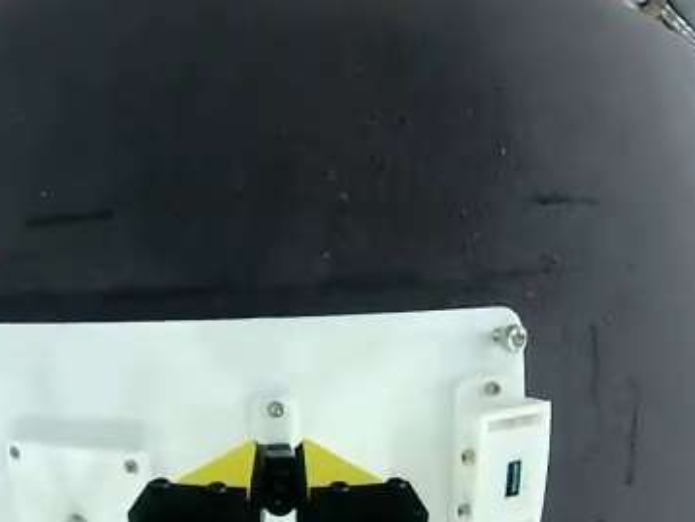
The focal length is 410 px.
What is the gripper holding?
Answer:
The gripper doesn't appear to be holding anything.
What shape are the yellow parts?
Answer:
They look roughly triangular.
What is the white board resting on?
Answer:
a dark surface
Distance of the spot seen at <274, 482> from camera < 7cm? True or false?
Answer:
False.
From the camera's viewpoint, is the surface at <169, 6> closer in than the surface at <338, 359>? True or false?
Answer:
False.
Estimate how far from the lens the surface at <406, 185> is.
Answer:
15.7cm.
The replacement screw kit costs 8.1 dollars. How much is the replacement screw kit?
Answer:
8.1 dollars
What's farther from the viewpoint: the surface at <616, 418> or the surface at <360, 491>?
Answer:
The surface at <616, 418>.
